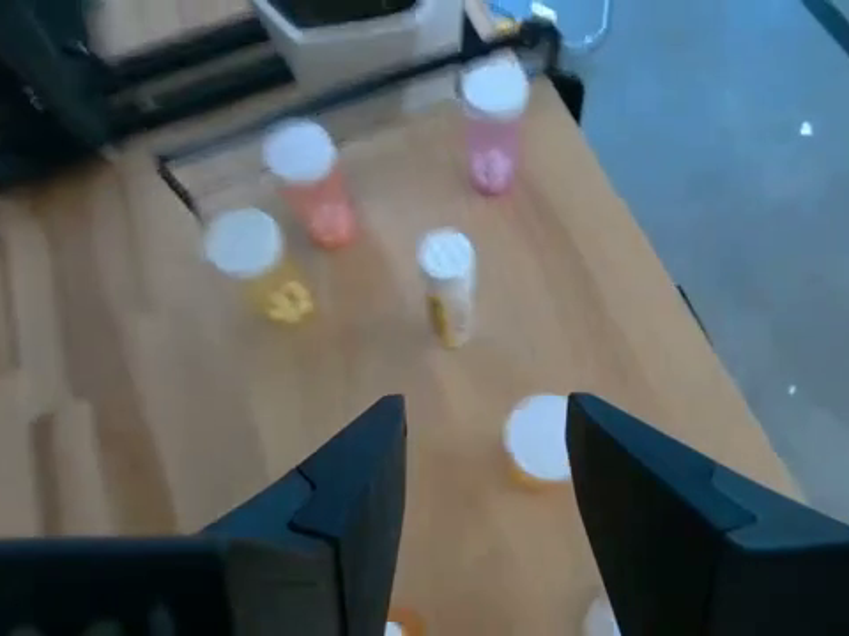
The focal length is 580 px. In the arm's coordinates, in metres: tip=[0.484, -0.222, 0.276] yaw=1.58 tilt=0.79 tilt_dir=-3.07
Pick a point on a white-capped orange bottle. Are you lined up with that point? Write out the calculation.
White-capped orange bottle: pixel (536, 439)
Spot straight below the gripper: (486, 502)
Error right in the picture: about 0.015 m
Error up in the picture: about 0.011 m
Picture right, in the arm's axes = (cos(yaw), sin(yaw)) = (cos(1.58), sin(1.58)) = (-0.009, 1.000)
Picture up, in the arm's axes = (-sin(yaw), cos(yaw)) = (-1.000, -0.009)
Move = error right * picture right + error up * picture up = 0.015 * (-0.009, 1.000) + 0.011 * (-1.000, -0.009) = (-0.011, 0.015) m
Target = tip + move = (0.484, -0.222) + (-0.011, 0.015) = (0.473, -0.207) m
Length of the move = sqrt((-0.011)^2 + 0.015^2) = 0.019 m
Lined up (within 0.02 m)? 0.019 < 0.02, so yes
